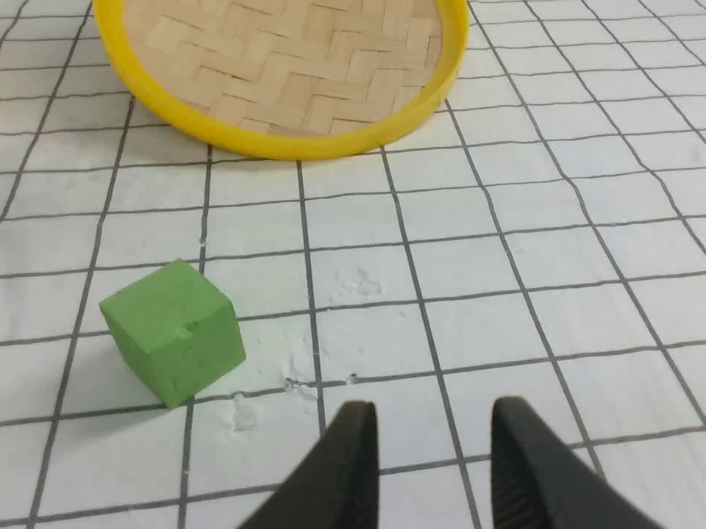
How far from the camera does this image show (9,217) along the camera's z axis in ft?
1.127

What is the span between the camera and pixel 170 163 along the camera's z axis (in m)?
0.375

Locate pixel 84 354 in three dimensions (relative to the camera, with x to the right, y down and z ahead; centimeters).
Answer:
(-10.7, 3.6, 27.8)

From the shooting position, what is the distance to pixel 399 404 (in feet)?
0.831

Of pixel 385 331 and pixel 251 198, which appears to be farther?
pixel 251 198

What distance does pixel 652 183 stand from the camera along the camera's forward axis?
1.160 feet

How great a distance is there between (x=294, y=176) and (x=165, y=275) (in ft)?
0.409

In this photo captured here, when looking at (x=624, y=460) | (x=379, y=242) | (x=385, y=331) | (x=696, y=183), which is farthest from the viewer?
(x=696, y=183)

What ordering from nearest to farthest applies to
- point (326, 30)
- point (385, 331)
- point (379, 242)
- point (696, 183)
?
1. point (385, 331)
2. point (379, 242)
3. point (696, 183)
4. point (326, 30)

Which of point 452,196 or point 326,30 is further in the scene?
point 326,30

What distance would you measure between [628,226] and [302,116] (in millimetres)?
191

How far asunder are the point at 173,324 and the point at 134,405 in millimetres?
41

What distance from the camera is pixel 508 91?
16.93 inches

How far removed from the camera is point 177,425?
25.1 centimetres

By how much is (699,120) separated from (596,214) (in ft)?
0.419

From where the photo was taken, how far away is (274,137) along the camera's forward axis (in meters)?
0.372

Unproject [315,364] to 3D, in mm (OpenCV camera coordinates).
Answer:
(-15, 40, 269)

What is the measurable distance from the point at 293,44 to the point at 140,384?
0.249 meters

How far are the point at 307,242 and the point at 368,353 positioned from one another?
7.6 cm

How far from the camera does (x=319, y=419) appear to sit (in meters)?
0.250

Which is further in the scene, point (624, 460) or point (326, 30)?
point (326, 30)

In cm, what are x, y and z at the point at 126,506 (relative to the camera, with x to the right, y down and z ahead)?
(-7.5, 8.1, 22.8)

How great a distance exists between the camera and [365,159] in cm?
37.5
